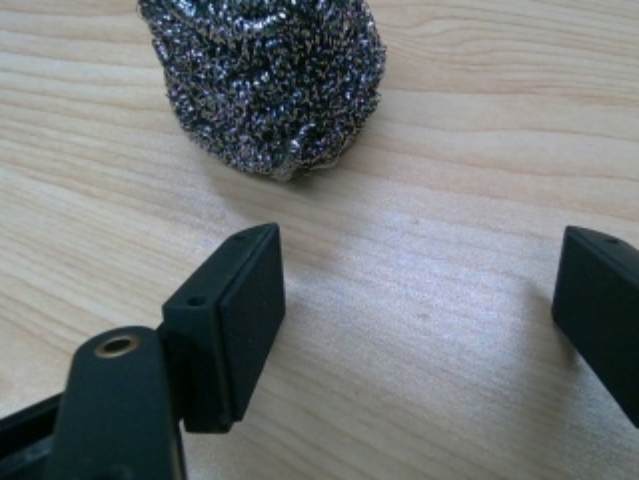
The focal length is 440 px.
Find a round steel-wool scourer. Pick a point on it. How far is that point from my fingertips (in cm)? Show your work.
Where the fingertips would meet: pixel (419, 265), depth ≈ 11.2 cm
Round steel-wool scourer: pixel (274, 63), depth ≈ 9.0 cm
Forward = object depth - fingertip depth = 9.0 - 11.2 = -2.2 cm
Right of the fingertips ≈ -3.2 cm
Down from the fingertips ≈ -4.3 cm
Distance = sqrt(forward^2 + right^2 + down^2) = sqrt((-2.2)^2 + (-3.2)^2 + (-4.3)^2) = 5.8 cm
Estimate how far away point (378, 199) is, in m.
0.12
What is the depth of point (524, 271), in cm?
11.2
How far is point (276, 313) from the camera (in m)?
0.10
